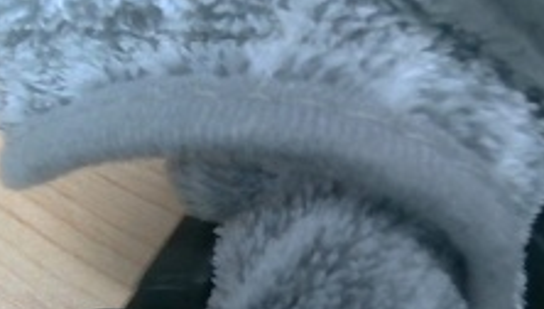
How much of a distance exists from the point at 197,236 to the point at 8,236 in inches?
2.59

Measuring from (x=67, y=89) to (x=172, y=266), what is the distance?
2.9 cm

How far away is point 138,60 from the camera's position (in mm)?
77

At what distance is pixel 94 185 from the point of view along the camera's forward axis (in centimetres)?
12.9

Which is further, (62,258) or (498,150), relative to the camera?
(62,258)

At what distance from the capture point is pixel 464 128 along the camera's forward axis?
0.231 ft

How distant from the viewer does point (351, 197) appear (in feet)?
0.231

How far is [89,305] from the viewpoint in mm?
122

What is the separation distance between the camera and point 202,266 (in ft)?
0.250

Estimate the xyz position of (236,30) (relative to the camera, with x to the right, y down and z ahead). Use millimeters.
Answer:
(-5, -16, 74)

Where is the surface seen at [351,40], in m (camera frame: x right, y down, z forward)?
(0.011, -0.015, 0.072)

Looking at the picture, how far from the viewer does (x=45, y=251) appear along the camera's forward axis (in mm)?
126

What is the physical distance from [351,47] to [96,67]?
0.117 ft

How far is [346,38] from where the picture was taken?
7.2 cm

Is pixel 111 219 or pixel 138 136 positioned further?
pixel 111 219

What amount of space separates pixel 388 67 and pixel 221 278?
0.120 feet
